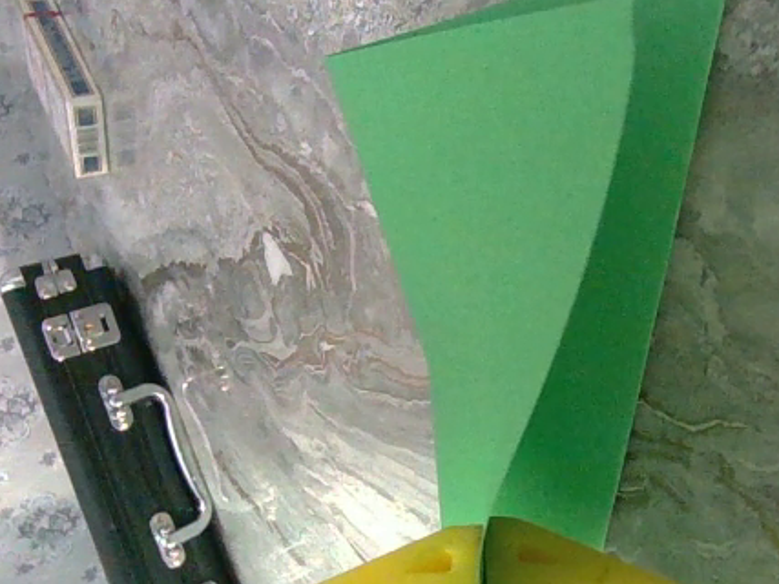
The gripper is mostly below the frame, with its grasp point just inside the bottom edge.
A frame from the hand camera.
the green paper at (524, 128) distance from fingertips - 65 millimeters.
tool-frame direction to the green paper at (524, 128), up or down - Up.
